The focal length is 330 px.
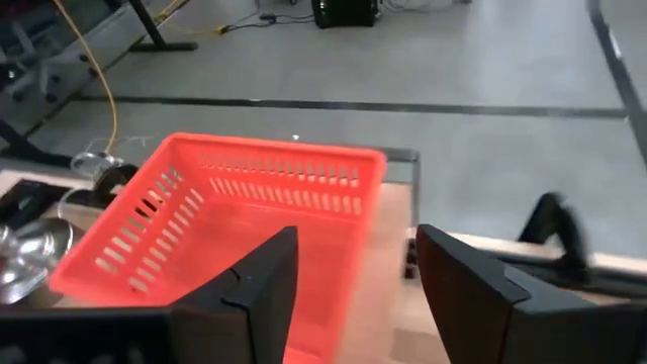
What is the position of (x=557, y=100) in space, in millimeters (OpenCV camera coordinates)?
(1129, -408, 1634)

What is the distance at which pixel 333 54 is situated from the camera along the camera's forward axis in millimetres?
2428

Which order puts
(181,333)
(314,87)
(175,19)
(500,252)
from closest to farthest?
(181,333) → (500,252) → (314,87) → (175,19)

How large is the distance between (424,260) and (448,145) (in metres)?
1.610

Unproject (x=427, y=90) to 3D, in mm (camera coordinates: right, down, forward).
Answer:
(555, -532, 1910)

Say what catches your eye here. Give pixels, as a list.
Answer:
- red basket (227, 228)

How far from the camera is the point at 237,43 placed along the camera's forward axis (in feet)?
9.484

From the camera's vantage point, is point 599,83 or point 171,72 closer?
point 599,83

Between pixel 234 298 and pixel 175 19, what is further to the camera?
pixel 175 19

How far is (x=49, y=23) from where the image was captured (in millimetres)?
2746

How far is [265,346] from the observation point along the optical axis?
69mm

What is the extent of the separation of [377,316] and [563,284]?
22.9cm

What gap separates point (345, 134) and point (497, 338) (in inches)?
70.46

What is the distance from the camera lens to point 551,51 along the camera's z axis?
6.206ft

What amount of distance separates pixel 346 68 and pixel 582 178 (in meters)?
1.522

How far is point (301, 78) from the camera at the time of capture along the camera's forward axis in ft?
7.570

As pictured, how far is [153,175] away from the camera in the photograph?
0.690 ft

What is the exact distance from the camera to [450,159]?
154.2 centimetres
